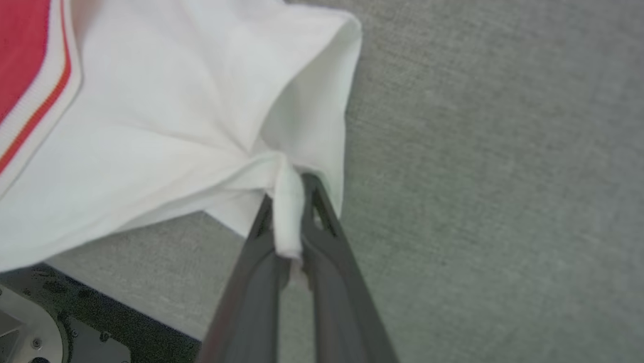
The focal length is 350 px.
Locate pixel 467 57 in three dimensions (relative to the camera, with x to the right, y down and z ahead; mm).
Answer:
(52, -45, 127)

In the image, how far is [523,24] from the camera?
0.409 ft

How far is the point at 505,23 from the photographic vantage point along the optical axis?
125 millimetres

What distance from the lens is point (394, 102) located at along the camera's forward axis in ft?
0.424

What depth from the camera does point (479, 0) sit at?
0.406ft

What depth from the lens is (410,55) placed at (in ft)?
0.417

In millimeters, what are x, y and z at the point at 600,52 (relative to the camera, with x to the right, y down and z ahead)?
(98, -45, 125)

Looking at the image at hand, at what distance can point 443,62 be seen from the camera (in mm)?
127

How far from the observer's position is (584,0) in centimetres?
12.2

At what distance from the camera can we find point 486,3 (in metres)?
0.124

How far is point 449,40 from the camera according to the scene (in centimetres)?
12.6
